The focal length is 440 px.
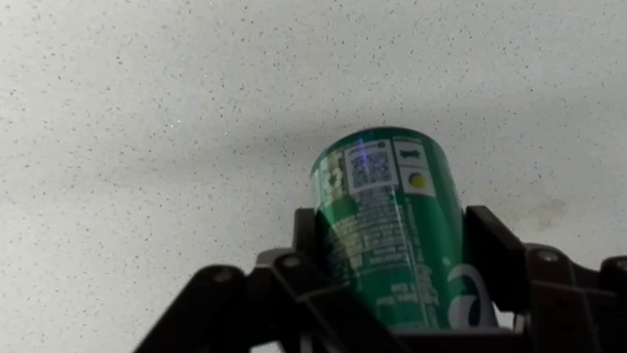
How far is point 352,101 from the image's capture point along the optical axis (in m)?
0.407

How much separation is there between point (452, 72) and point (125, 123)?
0.980ft

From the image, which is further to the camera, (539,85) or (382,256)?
(539,85)

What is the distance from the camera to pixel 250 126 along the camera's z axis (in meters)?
0.395

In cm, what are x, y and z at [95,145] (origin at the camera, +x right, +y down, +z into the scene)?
(-18.6, -2.6, 37.4)

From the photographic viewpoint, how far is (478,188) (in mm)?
464

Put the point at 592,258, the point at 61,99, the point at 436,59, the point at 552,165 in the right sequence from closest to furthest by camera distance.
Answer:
the point at 61,99
the point at 436,59
the point at 552,165
the point at 592,258

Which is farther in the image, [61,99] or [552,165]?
[552,165]

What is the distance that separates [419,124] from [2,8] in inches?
14.09

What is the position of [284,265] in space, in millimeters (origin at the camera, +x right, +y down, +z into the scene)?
(-8, 25, 120)

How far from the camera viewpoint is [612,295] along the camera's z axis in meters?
0.113

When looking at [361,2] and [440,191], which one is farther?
[361,2]

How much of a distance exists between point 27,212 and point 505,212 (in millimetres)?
470

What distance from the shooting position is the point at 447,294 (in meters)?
0.129

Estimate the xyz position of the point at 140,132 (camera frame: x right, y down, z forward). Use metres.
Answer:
(-0.149, -0.038, 0.378)

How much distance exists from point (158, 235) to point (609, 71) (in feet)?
1.562

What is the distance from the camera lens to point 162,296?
431mm

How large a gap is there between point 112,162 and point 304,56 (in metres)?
0.192

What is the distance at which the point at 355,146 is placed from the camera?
0.163 m

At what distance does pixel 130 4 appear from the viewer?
1.137ft

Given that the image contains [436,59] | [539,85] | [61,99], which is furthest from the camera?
[539,85]

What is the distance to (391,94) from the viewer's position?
16.22 inches

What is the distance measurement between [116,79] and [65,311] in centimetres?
22.8
